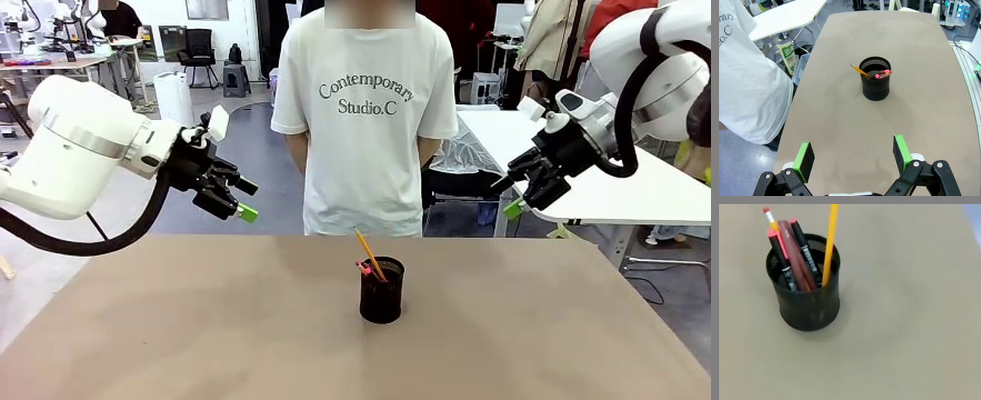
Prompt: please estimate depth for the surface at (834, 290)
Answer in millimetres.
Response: 378mm.

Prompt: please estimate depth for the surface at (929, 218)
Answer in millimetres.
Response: 537mm.

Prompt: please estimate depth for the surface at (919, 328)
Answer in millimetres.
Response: 434mm.

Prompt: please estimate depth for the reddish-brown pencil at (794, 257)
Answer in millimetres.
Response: 372mm.

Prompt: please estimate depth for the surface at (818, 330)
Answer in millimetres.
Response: 427mm.

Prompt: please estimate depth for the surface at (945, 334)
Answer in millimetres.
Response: 431mm.

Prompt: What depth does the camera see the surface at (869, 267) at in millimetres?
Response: 480mm.

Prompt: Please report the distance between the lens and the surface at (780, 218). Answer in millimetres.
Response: 524mm.

